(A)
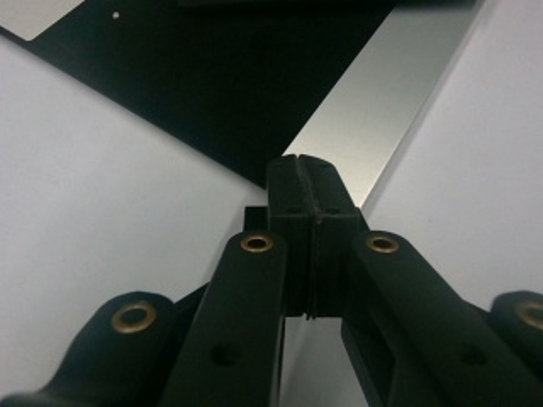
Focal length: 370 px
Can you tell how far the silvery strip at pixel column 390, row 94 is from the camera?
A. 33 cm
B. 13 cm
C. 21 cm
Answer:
B.
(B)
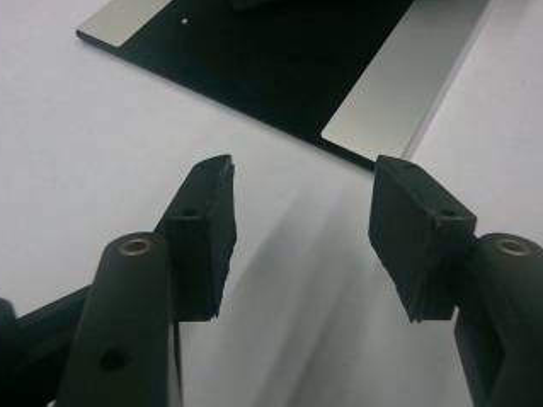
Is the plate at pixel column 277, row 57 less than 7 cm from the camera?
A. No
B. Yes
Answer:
A.
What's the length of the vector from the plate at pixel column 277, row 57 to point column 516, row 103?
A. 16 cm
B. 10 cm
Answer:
B.
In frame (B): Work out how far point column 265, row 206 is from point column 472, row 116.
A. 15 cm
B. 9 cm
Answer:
B.
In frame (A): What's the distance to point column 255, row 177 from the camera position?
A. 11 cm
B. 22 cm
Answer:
A.
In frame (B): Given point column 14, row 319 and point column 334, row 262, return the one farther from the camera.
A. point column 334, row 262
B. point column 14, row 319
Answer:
A.
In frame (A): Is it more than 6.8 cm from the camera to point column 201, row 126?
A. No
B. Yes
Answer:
B.
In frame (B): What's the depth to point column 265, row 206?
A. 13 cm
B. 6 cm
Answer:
A.
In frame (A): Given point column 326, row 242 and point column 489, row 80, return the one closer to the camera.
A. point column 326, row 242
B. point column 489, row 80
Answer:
A.
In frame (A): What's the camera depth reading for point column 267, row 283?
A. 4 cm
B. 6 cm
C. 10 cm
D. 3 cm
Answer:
B.
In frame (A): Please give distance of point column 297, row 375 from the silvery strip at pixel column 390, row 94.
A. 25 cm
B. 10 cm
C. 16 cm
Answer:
B.
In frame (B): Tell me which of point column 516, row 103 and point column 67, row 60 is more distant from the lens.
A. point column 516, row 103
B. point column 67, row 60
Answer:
B.
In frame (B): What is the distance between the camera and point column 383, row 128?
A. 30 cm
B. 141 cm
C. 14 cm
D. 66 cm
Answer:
C.
